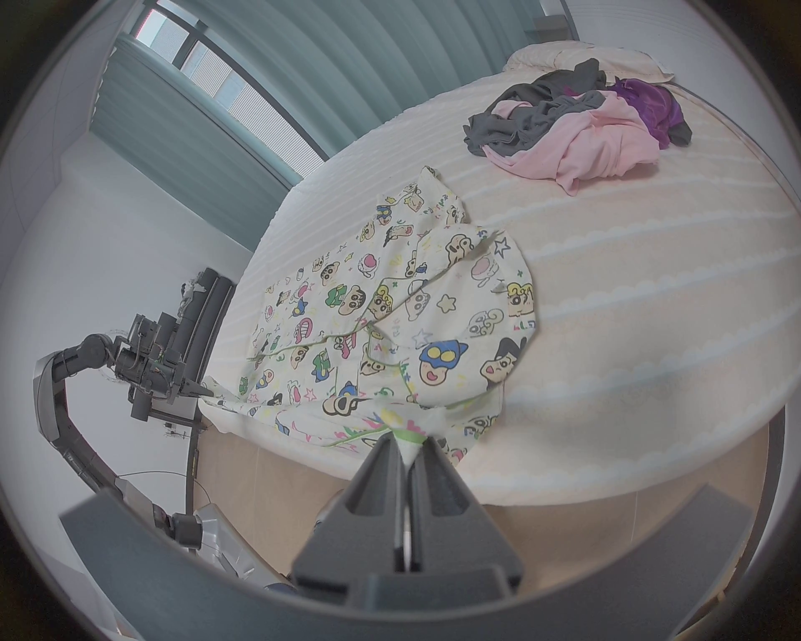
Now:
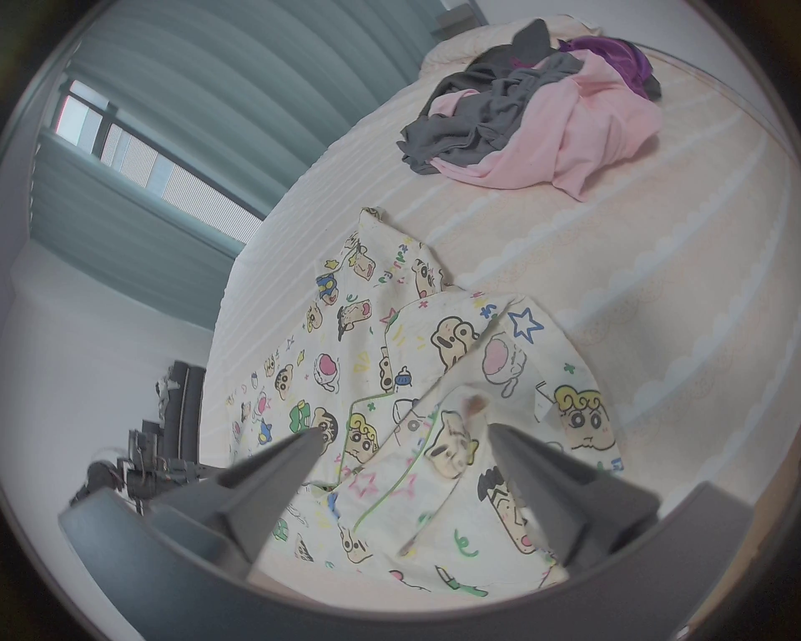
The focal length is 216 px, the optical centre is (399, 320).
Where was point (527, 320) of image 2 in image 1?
[503, 244]
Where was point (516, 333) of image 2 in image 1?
[495, 251]
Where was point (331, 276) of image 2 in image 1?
[388, 207]
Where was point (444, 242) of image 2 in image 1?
[472, 200]
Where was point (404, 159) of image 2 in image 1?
[465, 140]
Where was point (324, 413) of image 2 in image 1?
[358, 290]
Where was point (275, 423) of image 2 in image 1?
[312, 300]
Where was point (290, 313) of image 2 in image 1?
[346, 230]
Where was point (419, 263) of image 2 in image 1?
[452, 208]
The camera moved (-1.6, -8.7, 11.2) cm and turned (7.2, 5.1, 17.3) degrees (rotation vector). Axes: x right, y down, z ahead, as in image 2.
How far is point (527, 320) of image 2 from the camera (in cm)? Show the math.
In image 1: (503, 244)
Lens distortion: too large to triangulate
Estimated depth ≈ 13.7 cm
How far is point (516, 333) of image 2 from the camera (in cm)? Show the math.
In image 1: (495, 251)
Lens distortion: too large to triangulate
Estimated depth ≈ 14.5 cm
